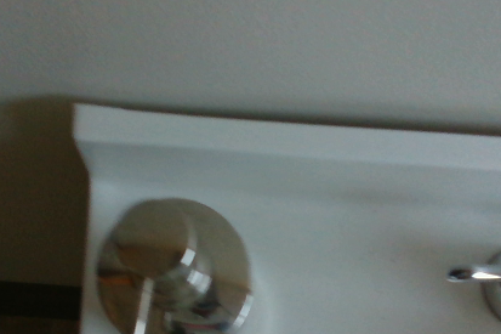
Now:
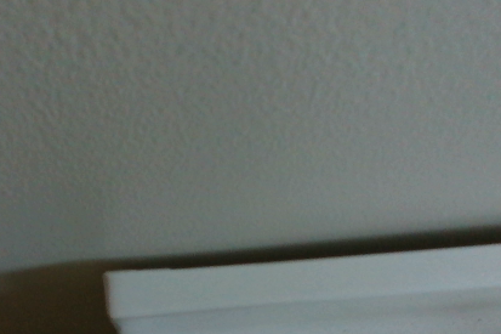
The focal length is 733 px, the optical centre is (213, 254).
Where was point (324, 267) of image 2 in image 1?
[240, 126]
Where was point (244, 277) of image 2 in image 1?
[178, 124]
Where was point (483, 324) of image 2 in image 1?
[377, 214]
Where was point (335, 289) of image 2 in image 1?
[245, 144]
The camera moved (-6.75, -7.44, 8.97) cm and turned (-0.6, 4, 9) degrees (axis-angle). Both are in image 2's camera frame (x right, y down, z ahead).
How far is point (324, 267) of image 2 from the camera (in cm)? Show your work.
Same point in image 1: (240, 126)
Lens distortion: small
Without the rotation = (240, 126) rotated by (0.6, -4, -9) degrees = (168, 119)
Shift in x = 168 - 324 = -156 px
Pixels from centre = 168 - 213 = -45 px
Depth = (focal length * move right - pixels from centre * move ahead) / shift = (733 * (-6.75) - (-45) * 8.97) / (-156) = (-4947.75 - (-403.65)) / (-156) = -4544.1 / (-156) = 29.1 cm
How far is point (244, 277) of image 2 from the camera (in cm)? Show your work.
Same point in image 1: (178, 124)
Lens distortion: small
Without the rotation = (178, 124) rotated by (0.6, -4, -9) degrees = (106, 126)
Shift in y = 126 - 277 = -151 px
Pixels from centre = 126 - 254 = -128 px
Depth = (focal length * move down - pixels from centre * move ahead) / shift = (733 * (-7.44) - (-128) * 8.97) / (-151) = (-5453.52 - (-1148.16)) / (-151) = -4305.36 / (-151) = 28.5 cm
